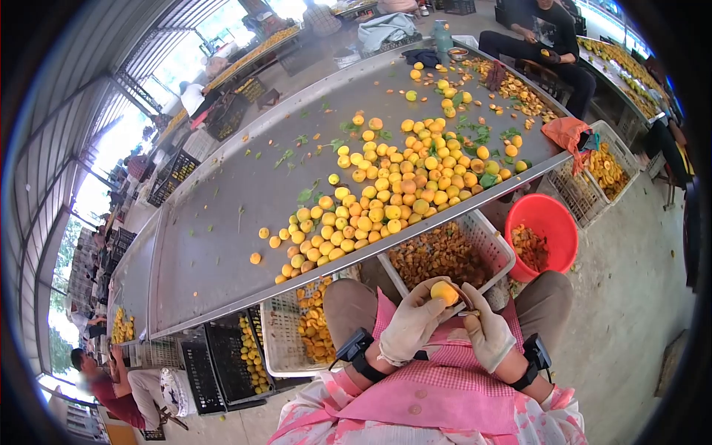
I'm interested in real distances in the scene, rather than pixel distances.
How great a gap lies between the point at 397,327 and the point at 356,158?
546mm

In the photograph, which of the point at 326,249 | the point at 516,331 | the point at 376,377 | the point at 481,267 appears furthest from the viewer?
the point at 481,267

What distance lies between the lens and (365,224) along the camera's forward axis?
581mm

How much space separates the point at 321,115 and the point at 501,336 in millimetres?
1063

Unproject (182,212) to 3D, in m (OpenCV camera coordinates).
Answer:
(-1.106, -0.157, 1.161)

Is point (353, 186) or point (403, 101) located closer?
point (353, 186)

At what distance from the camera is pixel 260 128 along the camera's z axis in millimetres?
1134

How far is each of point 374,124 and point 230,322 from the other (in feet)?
4.015

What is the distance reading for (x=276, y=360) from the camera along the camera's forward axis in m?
0.743

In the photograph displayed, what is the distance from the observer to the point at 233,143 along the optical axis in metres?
1.200

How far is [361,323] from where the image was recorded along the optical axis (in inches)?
20.00

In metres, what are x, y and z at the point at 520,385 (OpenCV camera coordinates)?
(0.250, 0.224, 0.218)

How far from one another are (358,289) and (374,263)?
453 millimetres

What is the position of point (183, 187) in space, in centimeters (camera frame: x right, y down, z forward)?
(-124.8, -35.6, 130.1)

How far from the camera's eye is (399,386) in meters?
0.270

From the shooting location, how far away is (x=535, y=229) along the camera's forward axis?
2.385ft

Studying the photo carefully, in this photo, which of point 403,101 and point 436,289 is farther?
point 403,101

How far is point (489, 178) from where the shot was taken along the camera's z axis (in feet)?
1.691

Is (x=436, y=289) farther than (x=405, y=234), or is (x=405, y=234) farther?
(x=405, y=234)

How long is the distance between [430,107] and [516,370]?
86.6 centimetres

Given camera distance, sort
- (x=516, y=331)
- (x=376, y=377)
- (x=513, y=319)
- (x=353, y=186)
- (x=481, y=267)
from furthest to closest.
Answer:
(x=481, y=267) > (x=353, y=186) > (x=513, y=319) > (x=516, y=331) > (x=376, y=377)

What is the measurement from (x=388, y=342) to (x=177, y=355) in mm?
2057

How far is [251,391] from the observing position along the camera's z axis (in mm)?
876
